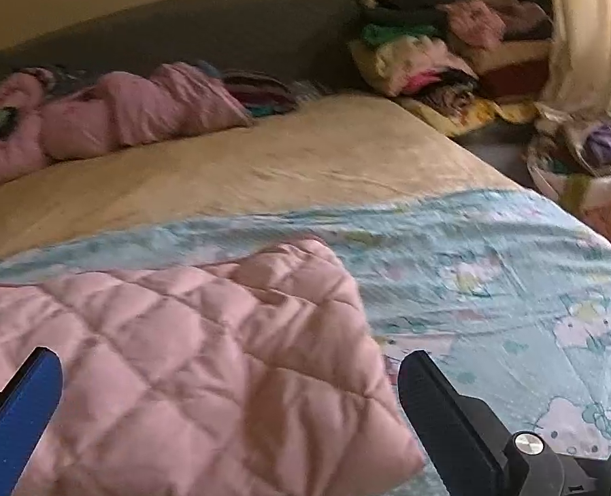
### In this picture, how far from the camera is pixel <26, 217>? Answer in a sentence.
It's 89.6 cm away.

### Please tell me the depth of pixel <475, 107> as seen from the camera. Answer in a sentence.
I'd say 149.6 cm.

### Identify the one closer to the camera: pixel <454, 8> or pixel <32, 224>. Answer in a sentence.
Pixel <32, 224> is closer to the camera.

